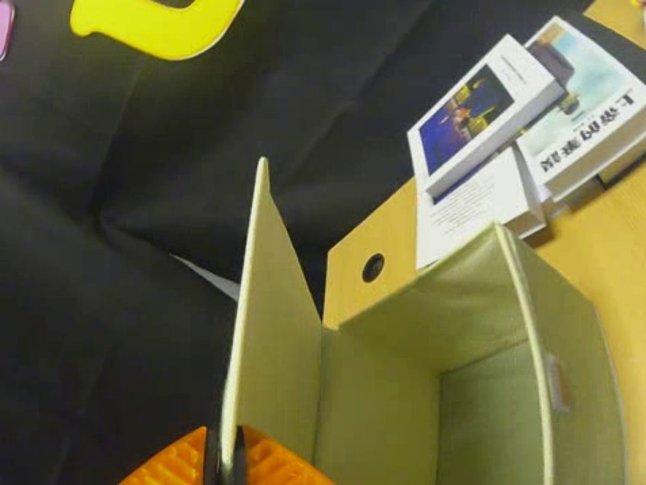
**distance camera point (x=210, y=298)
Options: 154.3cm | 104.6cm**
104.6cm

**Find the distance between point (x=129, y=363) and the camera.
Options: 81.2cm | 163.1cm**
81.2cm

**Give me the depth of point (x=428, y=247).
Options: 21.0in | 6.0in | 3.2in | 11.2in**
21.0in

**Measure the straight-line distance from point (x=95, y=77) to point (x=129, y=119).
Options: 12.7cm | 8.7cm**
12.7cm

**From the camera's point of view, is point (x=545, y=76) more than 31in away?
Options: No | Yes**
No

